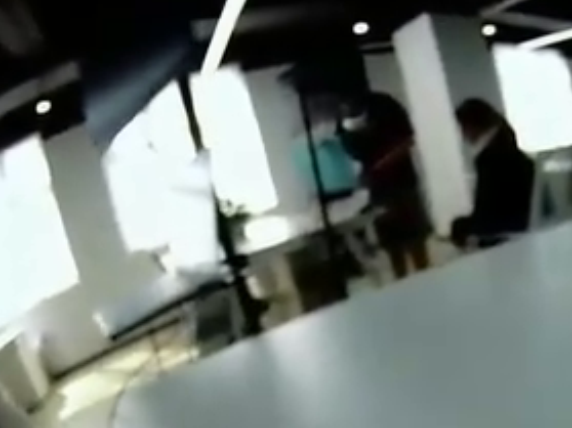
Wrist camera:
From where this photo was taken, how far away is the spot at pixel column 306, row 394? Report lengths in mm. Maybe 487 mm.
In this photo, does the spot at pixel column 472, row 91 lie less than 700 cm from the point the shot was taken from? yep
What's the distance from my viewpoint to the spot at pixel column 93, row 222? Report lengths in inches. It's about 163.6 in away.
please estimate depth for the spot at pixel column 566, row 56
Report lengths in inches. It's roughly 179.8 in from the lens.
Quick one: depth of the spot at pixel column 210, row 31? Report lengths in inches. The depth is 142.7 in.
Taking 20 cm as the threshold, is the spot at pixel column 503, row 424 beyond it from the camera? yep
